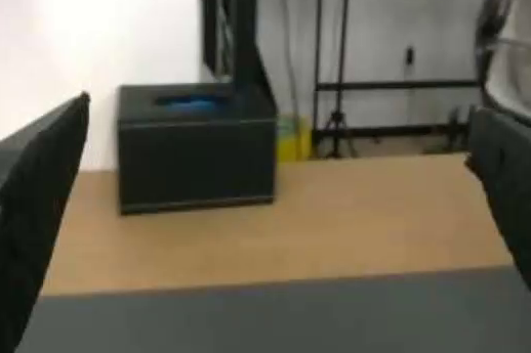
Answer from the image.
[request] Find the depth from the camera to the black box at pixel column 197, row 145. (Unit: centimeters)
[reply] 60.6
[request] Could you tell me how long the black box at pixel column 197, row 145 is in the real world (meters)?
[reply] 0.192
